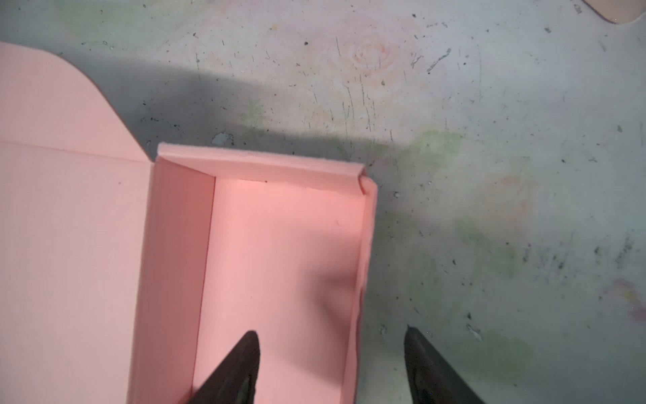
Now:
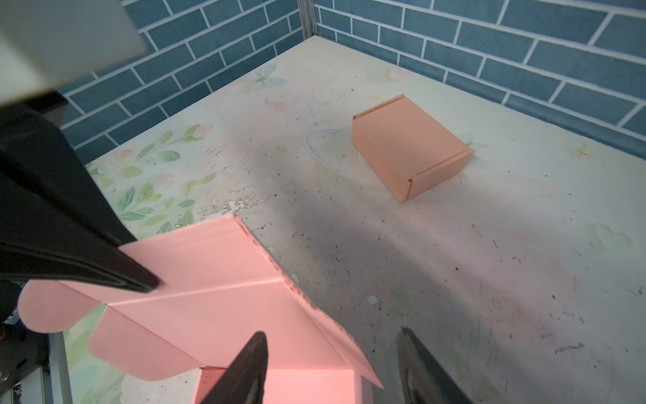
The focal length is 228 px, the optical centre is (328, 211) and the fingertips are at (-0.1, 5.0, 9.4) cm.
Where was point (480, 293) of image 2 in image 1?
[340, 55]
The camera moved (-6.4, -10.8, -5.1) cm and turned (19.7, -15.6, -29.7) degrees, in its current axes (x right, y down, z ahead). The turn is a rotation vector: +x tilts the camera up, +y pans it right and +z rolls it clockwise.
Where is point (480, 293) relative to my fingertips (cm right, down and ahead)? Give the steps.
In image 1: (340, 55)
Lens distortion: small, but non-square pixels can throw off triangulation
Depth by eye ≈ 25.6 cm
Right of the camera ≈ 17.0 cm
Down from the camera ≈ 8.5 cm
From the fingertips = (right, down, depth) - fingertips = (17.0, 8.5, 25.6) - (-0.1, 5.0, 9.4) = (17.1, 3.5, 16.2) cm
Between the fingers? no
